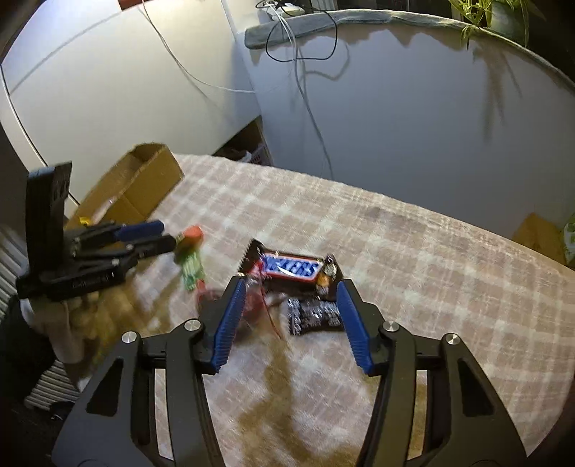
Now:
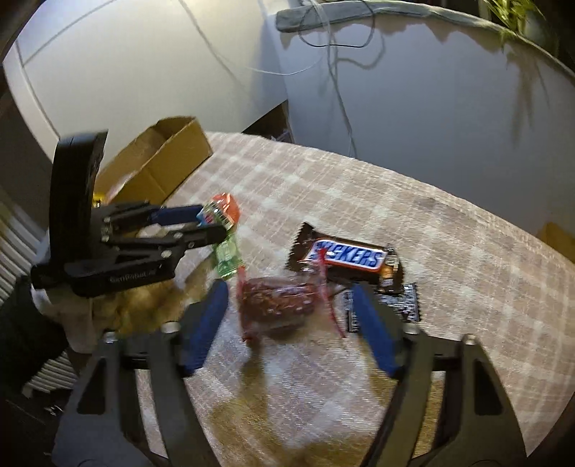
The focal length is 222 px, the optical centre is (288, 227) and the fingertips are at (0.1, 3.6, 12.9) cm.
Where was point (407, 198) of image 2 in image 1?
[353, 210]
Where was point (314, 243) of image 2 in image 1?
[260, 257]
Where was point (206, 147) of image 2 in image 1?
[177, 172]
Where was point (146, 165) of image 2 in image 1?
[125, 190]
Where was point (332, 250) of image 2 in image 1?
[273, 263]
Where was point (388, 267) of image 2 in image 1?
[326, 276]
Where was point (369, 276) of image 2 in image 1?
[308, 285]
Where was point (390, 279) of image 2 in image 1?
[327, 287]
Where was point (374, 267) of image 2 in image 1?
[310, 277]
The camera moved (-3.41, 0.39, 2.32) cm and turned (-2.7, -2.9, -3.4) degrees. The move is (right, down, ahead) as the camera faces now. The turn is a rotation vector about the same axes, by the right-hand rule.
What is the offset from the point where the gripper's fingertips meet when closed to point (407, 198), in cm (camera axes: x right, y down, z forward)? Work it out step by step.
Match in image 1: (353, 210)
Lens distortion: too large to triangulate
Depth ≈ 18.2 cm
Right of the camera ≈ 10.9 cm
Down from the camera ≈ -2.6 cm
Offset = (right, down, depth) - fingertips = (10.9, -2.6, 18.2) - (0.1, 3.6, 12.9) = (10.8, -6.2, 5.3) cm
Between the fingers? no
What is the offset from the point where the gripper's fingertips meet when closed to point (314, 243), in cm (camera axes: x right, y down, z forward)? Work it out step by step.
Match in image 1: (260, 257)
Lens distortion: small
With the camera's turn undone = (260, 257) rotated by (2.7, 2.9, 3.4) degrees = (270, 245)
Shift in x = 270 - 314 = -44 px
Pixels from centre = 270 - 288 = -18 px
Depth = (focal length × move right - pixels from centre × move ahead) / shift = (222 × (-3.41) - (-18) × 2.32) / (-44) = (-757.02 - (-41.76)) / (-44) = -715.26 / (-44) = 16.3 cm
Right of the camera = (x - centre x) × depth / focal length = (314 - 288) × 16.3 / 222 = 1.9 cm
Down from the camera = (y - centre y) × depth / focal length = (243 - 227) × 16.3 / 222 = 1.2 cm
Offset = (right, down, depth) - fingertips = (1.9, 1.2, 16.3) - (0.1, 3.6, 12.9) = (1.8, -2.4, 3.4) cm
Between the fingers? no
